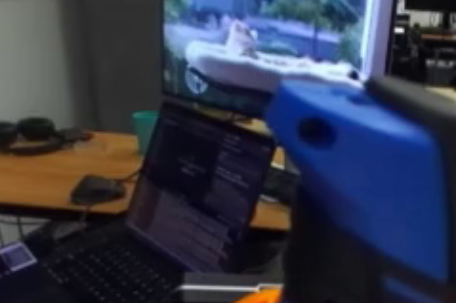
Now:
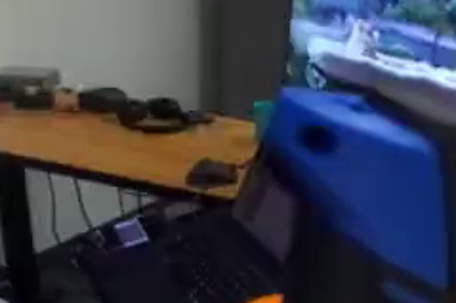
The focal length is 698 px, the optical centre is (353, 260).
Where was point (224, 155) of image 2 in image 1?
[107, 170]
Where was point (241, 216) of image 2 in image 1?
[137, 227]
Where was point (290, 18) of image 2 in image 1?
[163, 23]
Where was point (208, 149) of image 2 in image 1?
[90, 166]
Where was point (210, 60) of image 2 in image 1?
[80, 77]
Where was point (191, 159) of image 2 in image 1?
[73, 177]
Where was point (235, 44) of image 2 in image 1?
[106, 59]
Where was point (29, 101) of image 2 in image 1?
out of view
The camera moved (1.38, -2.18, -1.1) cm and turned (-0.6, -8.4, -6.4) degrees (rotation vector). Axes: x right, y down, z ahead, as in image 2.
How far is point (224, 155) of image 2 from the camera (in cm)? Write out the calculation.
Match in image 1: (107, 170)
Lens distortion: small
Corrected for the turn = (107, 170) rotated by (0.6, 8.4, 6.4) degrees = (228, 146)
Disparity in y = 146 - 155 = -9 px, too small to triangulate
Depth by eye ≈ 180.9 cm
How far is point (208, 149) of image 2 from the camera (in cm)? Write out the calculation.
Match in image 1: (90, 166)
Lens distortion: small
Corrected for the turn = (90, 166) rotated by (0.6, 8.4, 6.4) degrees = (213, 141)
Disparity in y = 141 - 149 = -8 px, too small to triangulate
Depth by eye ≈ 185.4 cm
